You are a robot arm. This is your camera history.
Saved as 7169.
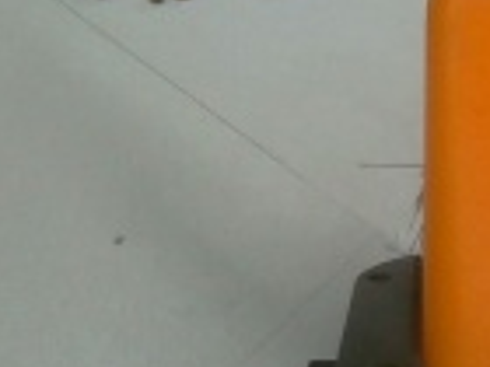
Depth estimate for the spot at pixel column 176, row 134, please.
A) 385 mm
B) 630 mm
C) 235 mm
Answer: C
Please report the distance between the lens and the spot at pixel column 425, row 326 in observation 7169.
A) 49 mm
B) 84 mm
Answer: B
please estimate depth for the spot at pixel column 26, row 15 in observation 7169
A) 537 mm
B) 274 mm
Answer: B
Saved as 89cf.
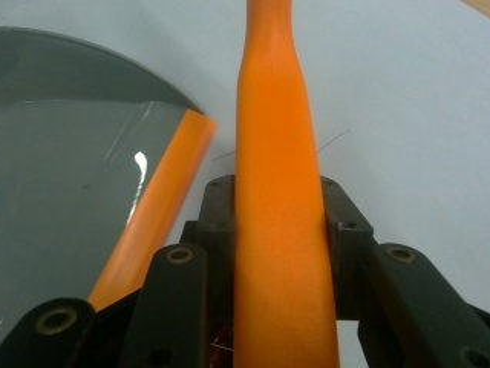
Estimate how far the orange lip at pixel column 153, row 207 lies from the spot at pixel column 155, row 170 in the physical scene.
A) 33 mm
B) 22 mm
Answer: B
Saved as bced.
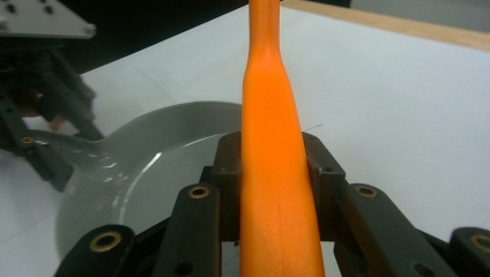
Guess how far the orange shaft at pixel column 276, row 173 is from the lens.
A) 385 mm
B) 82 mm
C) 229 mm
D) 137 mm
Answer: B
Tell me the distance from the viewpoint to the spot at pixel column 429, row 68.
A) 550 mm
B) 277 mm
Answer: B
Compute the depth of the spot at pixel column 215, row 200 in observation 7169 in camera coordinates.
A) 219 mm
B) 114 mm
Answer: A
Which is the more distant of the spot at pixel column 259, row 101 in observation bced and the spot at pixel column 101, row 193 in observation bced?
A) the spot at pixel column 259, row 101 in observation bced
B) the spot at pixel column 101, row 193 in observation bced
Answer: B
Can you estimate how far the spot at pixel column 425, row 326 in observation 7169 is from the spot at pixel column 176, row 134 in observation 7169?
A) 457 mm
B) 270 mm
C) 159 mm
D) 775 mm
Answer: C
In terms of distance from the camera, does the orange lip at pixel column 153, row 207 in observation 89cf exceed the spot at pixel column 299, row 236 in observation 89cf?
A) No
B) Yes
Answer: B
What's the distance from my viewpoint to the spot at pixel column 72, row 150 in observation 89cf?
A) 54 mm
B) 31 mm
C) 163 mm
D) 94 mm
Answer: C
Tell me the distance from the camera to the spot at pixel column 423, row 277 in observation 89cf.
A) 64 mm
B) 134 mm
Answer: A
